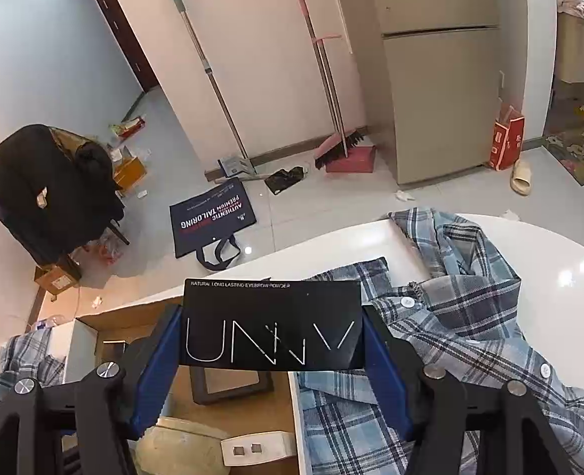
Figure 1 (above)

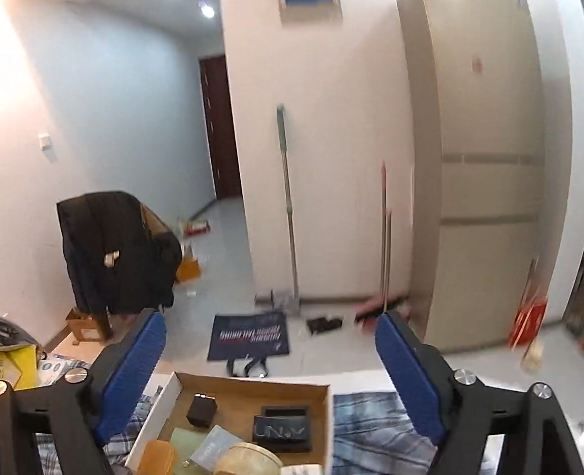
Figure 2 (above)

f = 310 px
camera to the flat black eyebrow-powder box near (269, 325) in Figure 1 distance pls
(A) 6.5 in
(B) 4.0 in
(B)
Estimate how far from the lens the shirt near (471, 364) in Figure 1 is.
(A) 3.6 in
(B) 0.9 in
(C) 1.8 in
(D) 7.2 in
(D)
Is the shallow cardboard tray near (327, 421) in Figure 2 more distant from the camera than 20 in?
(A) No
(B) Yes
(A)
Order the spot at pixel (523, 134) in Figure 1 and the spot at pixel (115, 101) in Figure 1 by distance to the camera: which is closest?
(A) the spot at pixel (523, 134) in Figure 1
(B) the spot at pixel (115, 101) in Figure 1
(A)
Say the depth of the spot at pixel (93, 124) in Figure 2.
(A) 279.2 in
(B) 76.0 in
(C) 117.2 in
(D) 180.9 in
(B)
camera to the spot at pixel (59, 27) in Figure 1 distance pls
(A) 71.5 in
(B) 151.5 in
(A)
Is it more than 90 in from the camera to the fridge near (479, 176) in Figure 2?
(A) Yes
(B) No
(B)
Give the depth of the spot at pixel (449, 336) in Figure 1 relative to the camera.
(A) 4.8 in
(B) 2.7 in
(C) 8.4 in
(C)
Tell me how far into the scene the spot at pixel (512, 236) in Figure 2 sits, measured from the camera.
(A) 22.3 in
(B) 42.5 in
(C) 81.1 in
(B)
